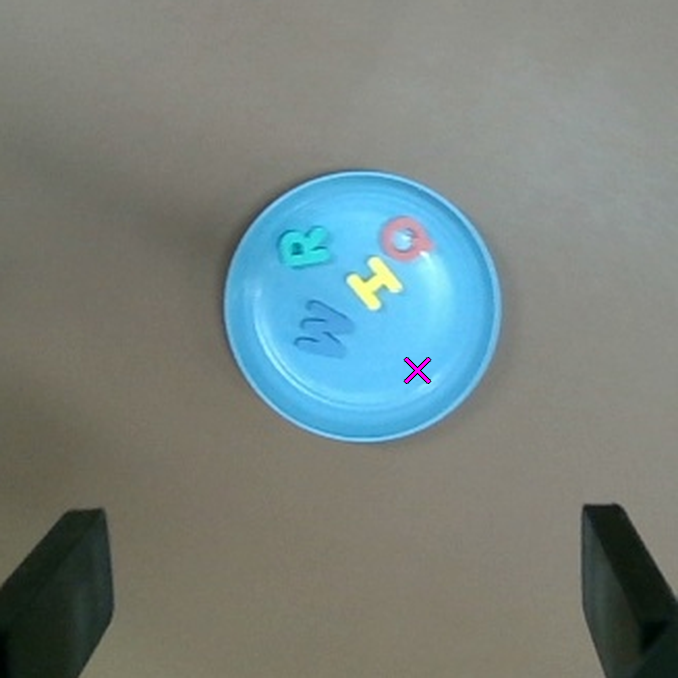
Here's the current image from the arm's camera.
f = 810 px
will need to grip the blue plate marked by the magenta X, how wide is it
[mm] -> 198 millimetres
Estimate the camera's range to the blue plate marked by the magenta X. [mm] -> 597 millimetres
